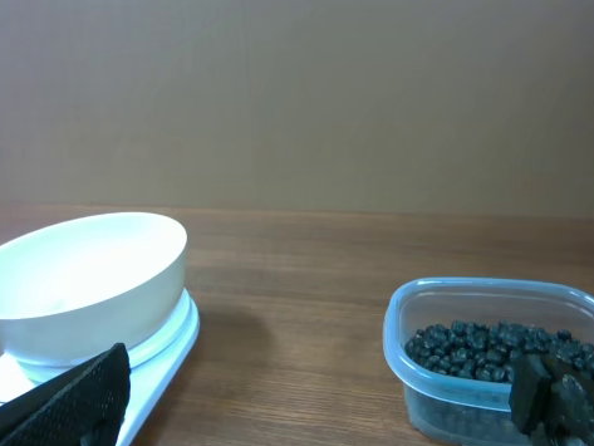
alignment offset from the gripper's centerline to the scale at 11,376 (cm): 25.2 to the left, then 17.3 down
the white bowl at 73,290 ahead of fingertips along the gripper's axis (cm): 25.3
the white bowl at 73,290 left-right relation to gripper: left
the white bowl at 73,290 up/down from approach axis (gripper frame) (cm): 15.0 down
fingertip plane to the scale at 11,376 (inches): 6.6
